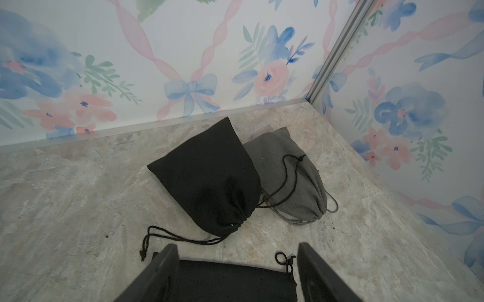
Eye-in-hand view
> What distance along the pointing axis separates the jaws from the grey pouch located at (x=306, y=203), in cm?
20.4 centimetres.
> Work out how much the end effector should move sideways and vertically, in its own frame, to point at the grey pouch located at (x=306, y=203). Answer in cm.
14.0 centimetres right, then 15.5 centimetres down.
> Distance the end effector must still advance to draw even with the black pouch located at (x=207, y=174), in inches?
7.4 inches.
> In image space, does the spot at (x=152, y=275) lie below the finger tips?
Yes.
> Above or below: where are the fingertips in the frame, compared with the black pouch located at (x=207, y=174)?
Below.
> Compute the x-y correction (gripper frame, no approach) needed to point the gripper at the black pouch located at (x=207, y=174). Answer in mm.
54 millimetres left, then 77 millimetres down.
